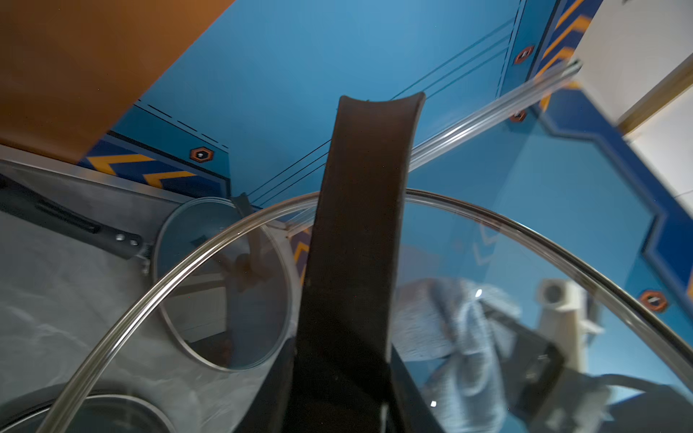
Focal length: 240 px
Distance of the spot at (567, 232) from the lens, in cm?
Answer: 60.4 cm
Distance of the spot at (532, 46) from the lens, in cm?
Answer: 55.5 cm
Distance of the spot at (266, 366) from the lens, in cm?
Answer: 53.6 cm
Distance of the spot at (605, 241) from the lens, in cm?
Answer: 57.2 cm
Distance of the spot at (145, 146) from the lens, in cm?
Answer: 41.7 cm
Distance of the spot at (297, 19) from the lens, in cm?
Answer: 32.9 cm
